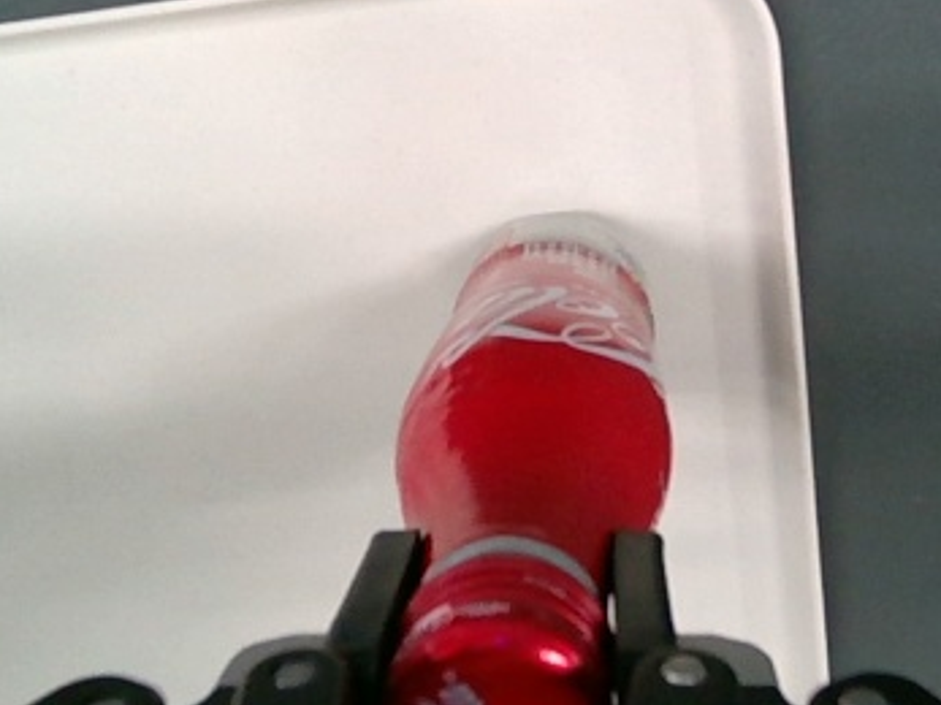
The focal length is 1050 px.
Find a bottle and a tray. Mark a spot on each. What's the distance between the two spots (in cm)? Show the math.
Bottle: at (535, 427), depth ≈ 16.8 cm
Tray: at (71, 305), depth ≈ 30.8 cm
Gap in the image plane ≈ 14.2 cm
Depth gap = 30.8 - 16.8 = 14.0 cm
Straight-line distance = sqrt(gap in the image plane^2 + depth gap^2) = sqrt(14.2^2 + 14.0^2) = 19.9 cm
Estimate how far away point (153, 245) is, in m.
0.304
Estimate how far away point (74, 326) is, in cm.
31.0
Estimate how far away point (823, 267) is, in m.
0.311
